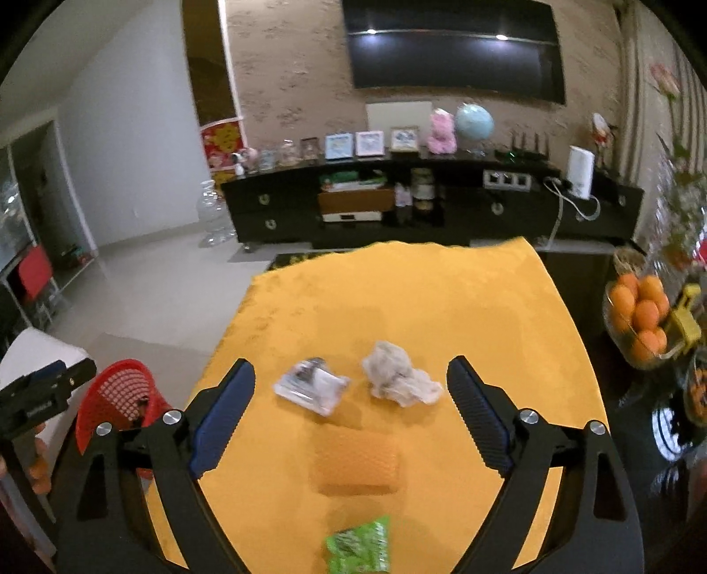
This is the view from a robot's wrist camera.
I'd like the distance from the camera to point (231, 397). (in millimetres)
89mm
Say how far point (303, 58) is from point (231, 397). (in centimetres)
171.8cm
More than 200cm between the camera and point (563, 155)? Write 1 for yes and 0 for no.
0
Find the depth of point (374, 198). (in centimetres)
123.1cm
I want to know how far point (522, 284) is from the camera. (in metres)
0.395m
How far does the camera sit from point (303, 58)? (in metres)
1.114m
